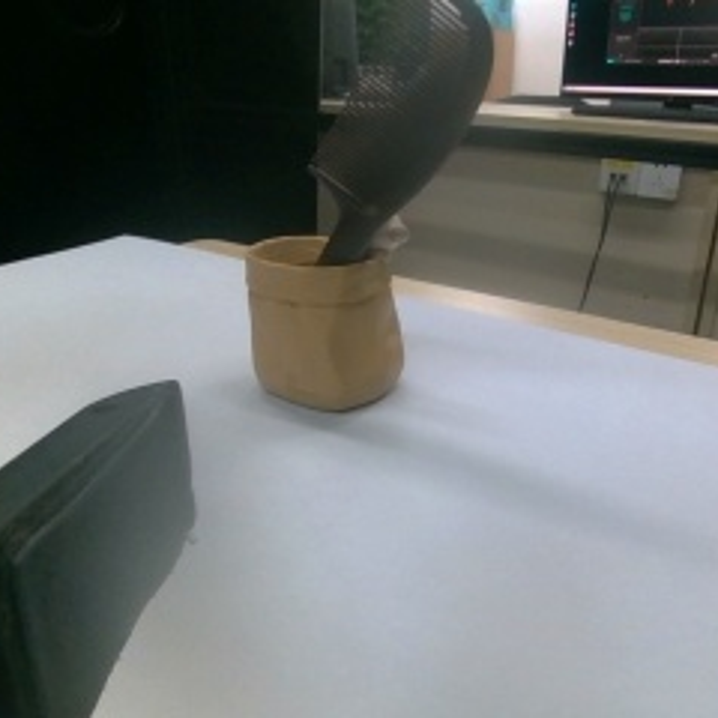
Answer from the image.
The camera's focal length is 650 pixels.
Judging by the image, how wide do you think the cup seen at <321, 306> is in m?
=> 0.075 meters.
